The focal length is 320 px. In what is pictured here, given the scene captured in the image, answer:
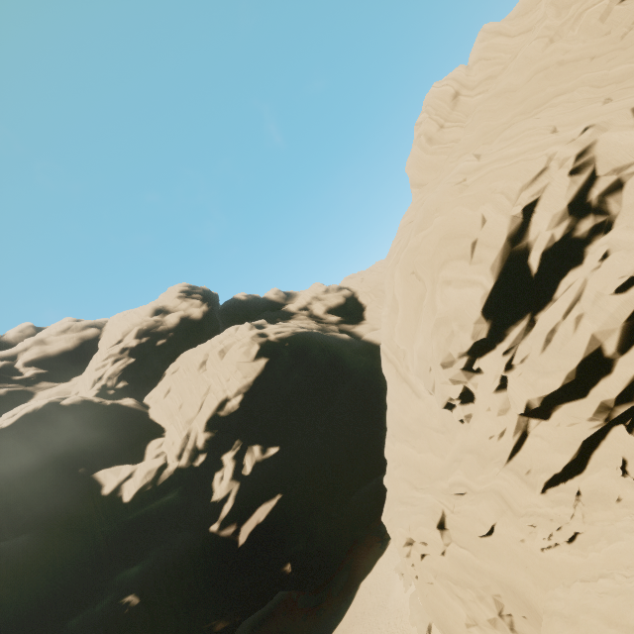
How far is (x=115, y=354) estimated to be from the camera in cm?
6169

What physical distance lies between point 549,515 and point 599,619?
437 centimetres

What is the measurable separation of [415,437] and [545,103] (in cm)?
2283

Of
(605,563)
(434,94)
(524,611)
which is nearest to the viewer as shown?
(605,563)

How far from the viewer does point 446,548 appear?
18.2 metres

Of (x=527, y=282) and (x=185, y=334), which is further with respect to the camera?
(x=185, y=334)

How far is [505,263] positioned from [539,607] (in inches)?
617

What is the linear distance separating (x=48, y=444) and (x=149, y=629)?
3258 cm

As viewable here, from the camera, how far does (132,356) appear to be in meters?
62.1

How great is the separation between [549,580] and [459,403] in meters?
8.39

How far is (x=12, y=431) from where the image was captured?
48.9 meters

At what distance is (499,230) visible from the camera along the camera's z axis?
49.2 ft

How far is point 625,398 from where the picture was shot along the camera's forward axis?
13.4 m

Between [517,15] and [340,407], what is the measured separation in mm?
52637

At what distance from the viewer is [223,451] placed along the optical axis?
46438mm

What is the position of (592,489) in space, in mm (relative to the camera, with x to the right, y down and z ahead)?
(12008, 7524, 13797)

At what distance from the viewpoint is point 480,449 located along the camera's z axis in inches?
714

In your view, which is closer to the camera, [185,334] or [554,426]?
[554,426]

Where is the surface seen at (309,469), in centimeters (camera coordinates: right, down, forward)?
(-111, 2264, 4719)

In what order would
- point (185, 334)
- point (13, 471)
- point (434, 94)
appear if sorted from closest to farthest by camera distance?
point (434, 94) < point (13, 471) < point (185, 334)

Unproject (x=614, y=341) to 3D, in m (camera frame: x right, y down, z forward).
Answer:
(12.66, 1.03, 13.48)

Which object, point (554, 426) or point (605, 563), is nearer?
point (605, 563)

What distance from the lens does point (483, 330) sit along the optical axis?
15.5 meters
